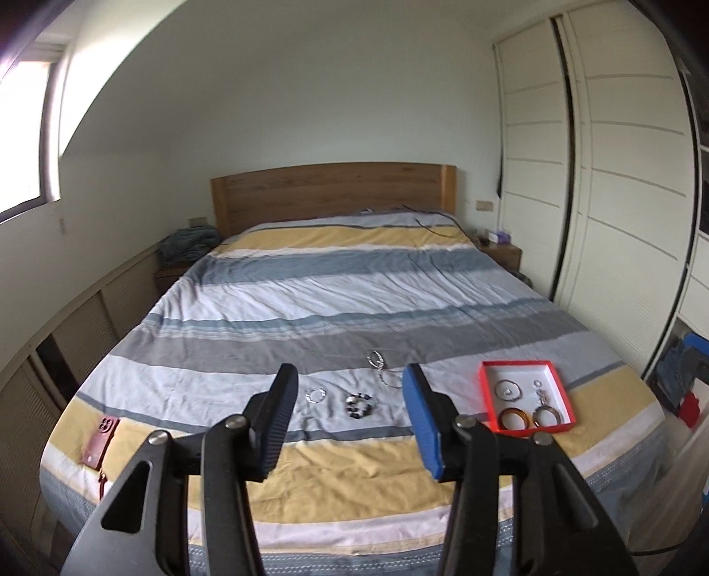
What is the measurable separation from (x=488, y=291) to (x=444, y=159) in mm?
1360

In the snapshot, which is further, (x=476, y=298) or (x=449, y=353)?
(x=476, y=298)

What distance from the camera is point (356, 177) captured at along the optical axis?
1.82 metres

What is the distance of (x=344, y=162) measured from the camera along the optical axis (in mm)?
1775

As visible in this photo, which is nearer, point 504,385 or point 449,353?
point 504,385

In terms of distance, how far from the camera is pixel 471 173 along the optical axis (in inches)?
74.87

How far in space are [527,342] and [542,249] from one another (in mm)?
1320

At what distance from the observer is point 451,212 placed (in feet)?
6.39

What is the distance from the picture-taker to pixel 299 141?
170.7cm

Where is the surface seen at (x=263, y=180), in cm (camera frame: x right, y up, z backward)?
(-63.3, 85.2, -177.2)

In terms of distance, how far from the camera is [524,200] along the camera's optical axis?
1685 millimetres

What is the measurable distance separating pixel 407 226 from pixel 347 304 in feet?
3.14

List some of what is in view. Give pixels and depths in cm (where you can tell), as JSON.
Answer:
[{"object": "silver ring bracelet", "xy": [315, 395]}, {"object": "chain necklace", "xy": [383, 368]}, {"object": "red phone case", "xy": [100, 442]}, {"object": "beaded bracelet", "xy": [359, 404]}, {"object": "wooden headboard", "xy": [332, 190], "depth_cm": 184.7}, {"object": "thin silver hoop", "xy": [508, 389]}]

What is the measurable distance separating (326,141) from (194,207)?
1.15m

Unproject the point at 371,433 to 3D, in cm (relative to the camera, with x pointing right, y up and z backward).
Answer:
(4.0, -25.9, -47.7)

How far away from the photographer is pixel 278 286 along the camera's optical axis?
1083mm

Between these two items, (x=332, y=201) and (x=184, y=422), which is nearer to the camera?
(x=184, y=422)

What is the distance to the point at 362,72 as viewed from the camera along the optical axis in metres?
1.50
